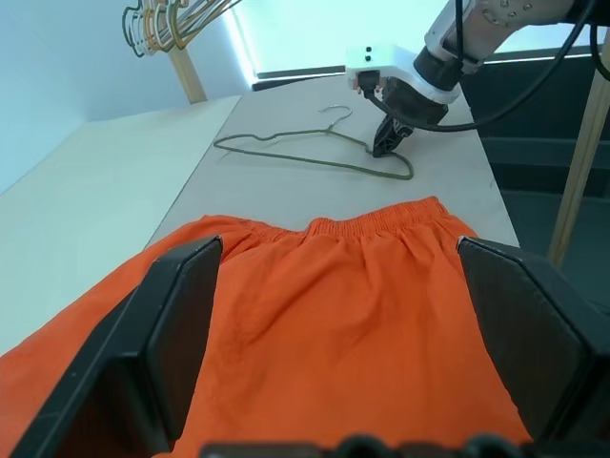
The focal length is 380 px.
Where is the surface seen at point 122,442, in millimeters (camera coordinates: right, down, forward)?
(-32, 37, 65)

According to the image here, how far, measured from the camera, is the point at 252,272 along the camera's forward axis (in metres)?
0.321

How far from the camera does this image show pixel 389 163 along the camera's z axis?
17.97 inches

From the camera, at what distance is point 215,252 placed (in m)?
0.099

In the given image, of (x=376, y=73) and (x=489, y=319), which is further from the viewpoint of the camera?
(x=376, y=73)

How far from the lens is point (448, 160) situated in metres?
0.434

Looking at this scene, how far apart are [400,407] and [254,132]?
48.8 centimetres

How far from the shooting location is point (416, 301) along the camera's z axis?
285 mm

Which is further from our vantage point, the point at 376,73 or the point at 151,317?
the point at 376,73

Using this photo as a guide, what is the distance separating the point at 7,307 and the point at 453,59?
56.1 centimetres

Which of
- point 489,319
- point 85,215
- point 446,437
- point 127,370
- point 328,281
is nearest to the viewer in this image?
point 127,370

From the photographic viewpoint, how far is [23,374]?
320 mm

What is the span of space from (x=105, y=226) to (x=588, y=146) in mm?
855

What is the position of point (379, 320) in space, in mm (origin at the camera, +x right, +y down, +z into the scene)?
(55, 67, 282)

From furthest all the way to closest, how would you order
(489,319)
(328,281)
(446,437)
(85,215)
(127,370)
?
(85,215) > (328,281) > (446,437) > (489,319) > (127,370)

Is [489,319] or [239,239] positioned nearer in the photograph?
[489,319]

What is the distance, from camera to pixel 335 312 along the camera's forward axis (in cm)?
29.0

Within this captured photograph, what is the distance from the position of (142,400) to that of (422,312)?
0.242 meters

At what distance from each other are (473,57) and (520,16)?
2.16 inches

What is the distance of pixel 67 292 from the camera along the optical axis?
0.431 meters

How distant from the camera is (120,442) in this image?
0.064 m

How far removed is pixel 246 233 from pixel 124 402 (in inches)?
12.61

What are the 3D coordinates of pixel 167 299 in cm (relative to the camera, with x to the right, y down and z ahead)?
(-2.5, 1.3, 6.9)
